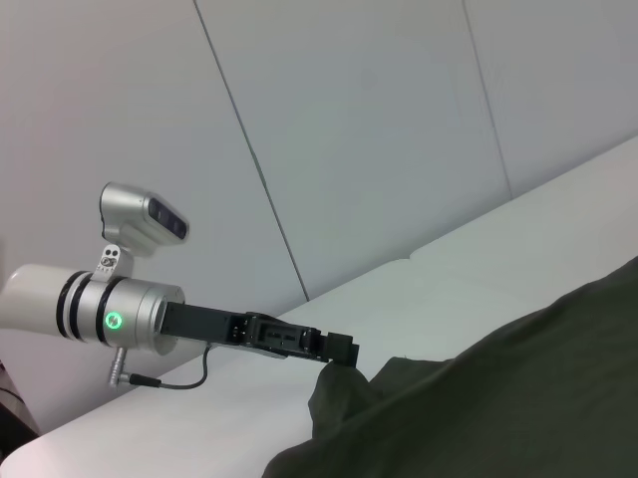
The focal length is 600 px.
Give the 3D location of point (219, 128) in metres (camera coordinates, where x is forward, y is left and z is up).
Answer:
(0.805, 0.139, 0.149)

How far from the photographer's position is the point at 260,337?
19.49 inches

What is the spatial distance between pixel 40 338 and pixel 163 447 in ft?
0.847

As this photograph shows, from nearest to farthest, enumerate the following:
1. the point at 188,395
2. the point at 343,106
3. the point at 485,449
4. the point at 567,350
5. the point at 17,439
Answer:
the point at 485,449 < the point at 567,350 < the point at 188,395 < the point at 343,106 < the point at 17,439

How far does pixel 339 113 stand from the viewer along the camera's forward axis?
86.2cm

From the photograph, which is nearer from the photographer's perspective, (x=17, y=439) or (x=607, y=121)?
(x=607, y=121)

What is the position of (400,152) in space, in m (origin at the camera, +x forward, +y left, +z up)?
(0.913, -0.114, 0.134)

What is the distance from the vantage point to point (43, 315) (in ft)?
1.554

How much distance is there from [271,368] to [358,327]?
0.386 feet

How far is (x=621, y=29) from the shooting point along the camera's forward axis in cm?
100.3

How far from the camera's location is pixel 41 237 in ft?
2.462

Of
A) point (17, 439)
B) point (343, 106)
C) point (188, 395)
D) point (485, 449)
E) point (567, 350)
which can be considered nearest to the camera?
point (485, 449)

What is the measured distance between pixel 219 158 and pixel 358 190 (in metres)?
0.214

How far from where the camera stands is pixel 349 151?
34.72 inches

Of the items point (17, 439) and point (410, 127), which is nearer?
point (410, 127)

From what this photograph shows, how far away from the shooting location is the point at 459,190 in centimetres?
96.7

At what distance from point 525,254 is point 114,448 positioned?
0.545 m

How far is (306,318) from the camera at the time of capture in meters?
0.832

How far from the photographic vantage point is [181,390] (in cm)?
75.8

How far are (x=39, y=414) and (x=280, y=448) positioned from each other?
410 mm

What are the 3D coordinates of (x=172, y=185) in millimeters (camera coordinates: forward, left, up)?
(797, 200, 73)

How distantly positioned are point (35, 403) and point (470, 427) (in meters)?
0.586

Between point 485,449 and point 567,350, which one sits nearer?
point 485,449
